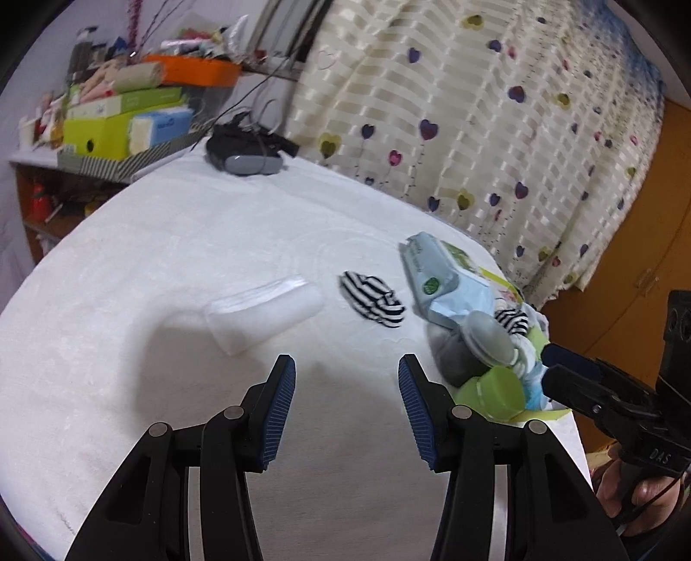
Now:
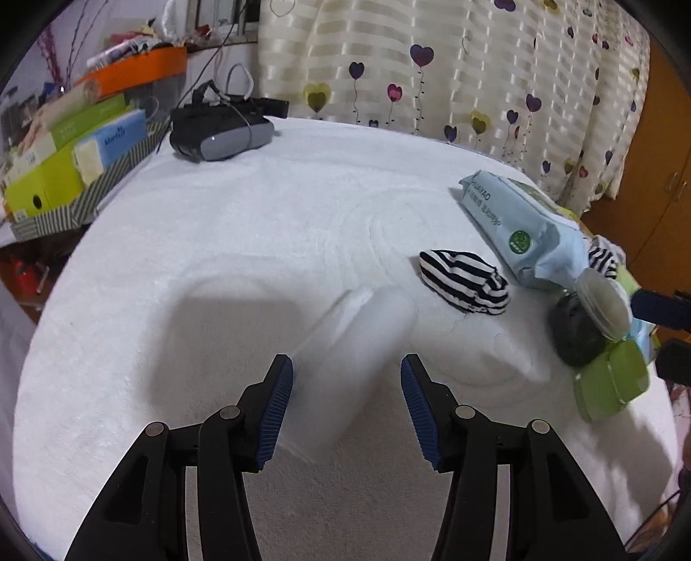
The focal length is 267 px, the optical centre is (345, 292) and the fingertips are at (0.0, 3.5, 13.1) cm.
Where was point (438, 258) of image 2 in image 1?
[355, 278]
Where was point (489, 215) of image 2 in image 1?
[416, 264]
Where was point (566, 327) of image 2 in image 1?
[451, 351]
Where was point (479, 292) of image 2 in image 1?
[375, 304]
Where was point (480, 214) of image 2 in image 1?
[411, 263]
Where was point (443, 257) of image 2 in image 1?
[359, 278]
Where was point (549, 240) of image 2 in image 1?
[453, 287]
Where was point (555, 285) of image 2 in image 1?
[454, 322]
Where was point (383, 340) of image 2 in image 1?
[291, 312]
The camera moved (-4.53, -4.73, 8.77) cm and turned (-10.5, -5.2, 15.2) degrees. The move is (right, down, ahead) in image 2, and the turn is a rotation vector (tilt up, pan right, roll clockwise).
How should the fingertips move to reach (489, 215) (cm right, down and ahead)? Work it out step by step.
Match in image 1: (416, 264)
Lens distortion: too large to triangulate
Estimated depth ≈ 24.1 cm
Right of the camera ≈ 15.1 cm
Down from the camera ≈ -8.0 cm
From the fingertips = (right, down, depth) - fingertips = (15.1, -8.0, 24.1) - (0.0, 3.5, 13.1) = (15.1, -11.5, 11.0) cm
Between the fingers? no
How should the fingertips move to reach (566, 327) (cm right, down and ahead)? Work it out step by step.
Match in image 1: (451, 351)
Lens distortion: too large to triangulate
Estimated depth ≈ 16.5 cm
Right of the camera ≈ 18.5 cm
Down from the camera ≈ 2.9 cm
From the fingertips = (right, down, depth) - fingertips = (18.5, 2.9, 16.5) - (0.0, 3.5, 13.1) = (18.5, -0.6, 3.4) cm
Between the fingers? no
